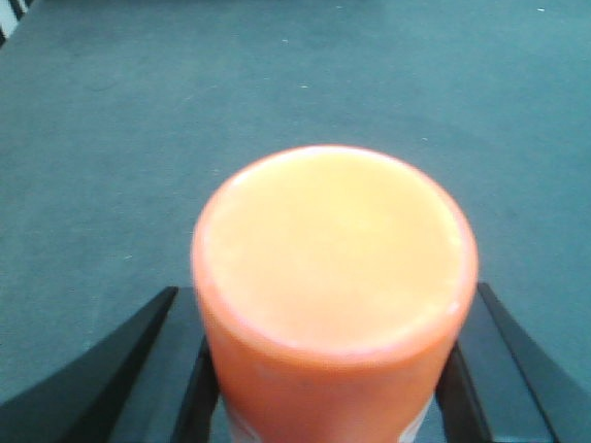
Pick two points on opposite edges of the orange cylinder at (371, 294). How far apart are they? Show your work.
Real span ≈ 4.3 cm
Opposite edges: (197, 294), (474, 294)
Apparent span = 474 − 197 = 277 px
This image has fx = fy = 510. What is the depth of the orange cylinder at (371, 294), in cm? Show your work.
Depth = focal length × real span ÷ apparent span = 510 × 4.3 ÷ 277 = 7.9 cm
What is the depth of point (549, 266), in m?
0.462
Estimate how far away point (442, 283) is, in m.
0.079
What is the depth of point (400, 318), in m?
0.074
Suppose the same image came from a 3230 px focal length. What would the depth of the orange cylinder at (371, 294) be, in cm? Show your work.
Depth = focal length × real span ÷ apparent span = 3230 × 4.3 ÷ 277 = 50.1 cm
